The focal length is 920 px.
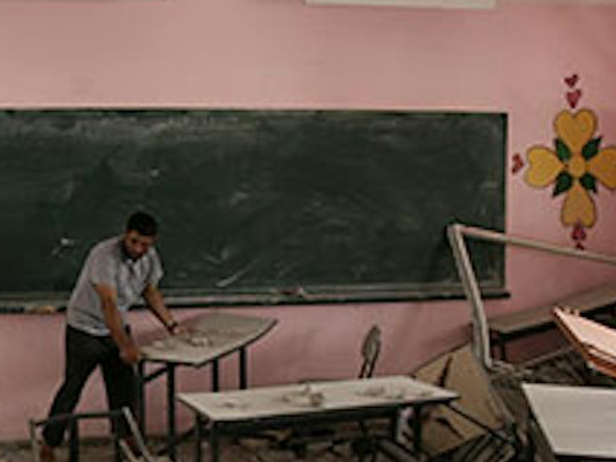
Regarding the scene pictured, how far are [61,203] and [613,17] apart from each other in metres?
3.76

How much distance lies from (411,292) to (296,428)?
1.18 m

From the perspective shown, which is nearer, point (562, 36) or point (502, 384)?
point (502, 384)

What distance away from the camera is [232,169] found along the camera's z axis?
5.63m

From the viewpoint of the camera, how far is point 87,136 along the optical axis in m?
5.31

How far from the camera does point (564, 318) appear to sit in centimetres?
546

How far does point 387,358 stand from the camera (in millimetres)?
6035

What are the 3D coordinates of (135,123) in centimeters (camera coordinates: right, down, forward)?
(-103, -64, 541)

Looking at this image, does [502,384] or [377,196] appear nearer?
[502,384]

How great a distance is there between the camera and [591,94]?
6433mm

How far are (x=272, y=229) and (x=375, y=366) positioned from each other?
107 cm

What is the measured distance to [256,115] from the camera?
567 centimetres

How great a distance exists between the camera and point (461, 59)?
20.1ft

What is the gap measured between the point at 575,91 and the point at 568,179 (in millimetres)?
564

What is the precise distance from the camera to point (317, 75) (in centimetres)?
580

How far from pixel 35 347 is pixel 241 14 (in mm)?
2346

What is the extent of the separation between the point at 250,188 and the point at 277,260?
0.48 m

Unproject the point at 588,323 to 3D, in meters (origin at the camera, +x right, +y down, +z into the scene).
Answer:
(1.57, 0.54, 5.61)

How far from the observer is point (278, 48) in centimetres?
569

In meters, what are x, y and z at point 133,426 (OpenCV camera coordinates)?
(-0.62, 0.70, 3.17)
